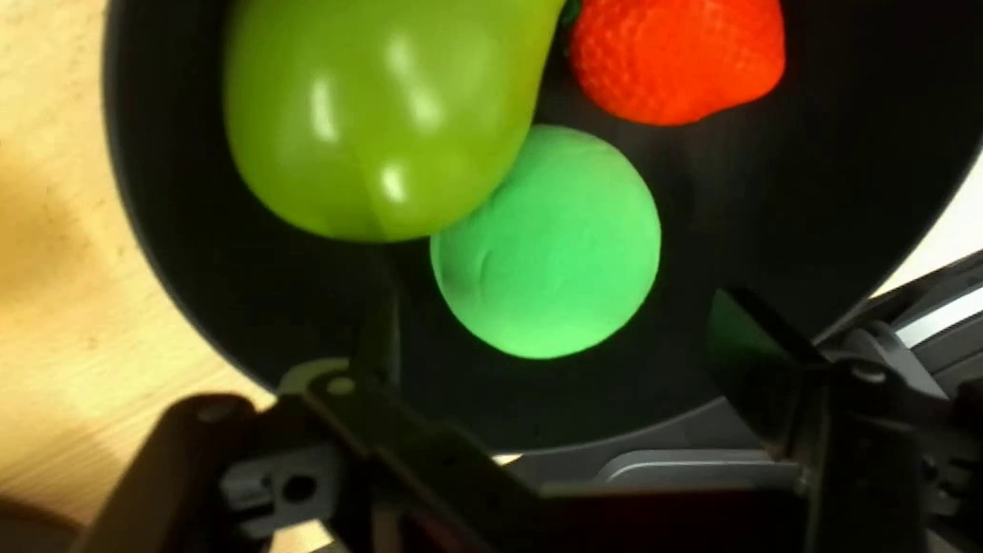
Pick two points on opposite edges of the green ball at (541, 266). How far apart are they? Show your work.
Physical span: about 5.6 cm
Edges: (477, 337), (633, 167)
Span in pixels = sqrt((633 - 477)^2 + (337 - 167)^2) = 231 px
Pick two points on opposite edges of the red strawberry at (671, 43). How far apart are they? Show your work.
Physical span: about 4.5 cm
Edges: (567, 43), (784, 43)
Span in pixels = 784 - 567 = 217 px
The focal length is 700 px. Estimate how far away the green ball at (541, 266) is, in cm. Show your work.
Depth = focal length * physical span / span in pixels = 700 * 5.6 / 231 = 17.0 cm
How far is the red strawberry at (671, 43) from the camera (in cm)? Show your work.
Depth = focal length * physical span / span in pixels = 700 * 4.5 / 217 = 14.5 cm
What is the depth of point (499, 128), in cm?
13.5
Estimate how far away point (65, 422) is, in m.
0.25
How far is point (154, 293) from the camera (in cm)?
21.7
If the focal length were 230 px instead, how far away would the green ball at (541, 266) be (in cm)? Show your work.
Depth = focal length * physical span / span in pixels = 230 * 5.6 / 231 = 5.6 cm
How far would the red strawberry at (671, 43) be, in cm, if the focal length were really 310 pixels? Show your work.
Depth = focal length * physical span / span in pixels = 310 * 4.5 / 217 = 6.4 cm
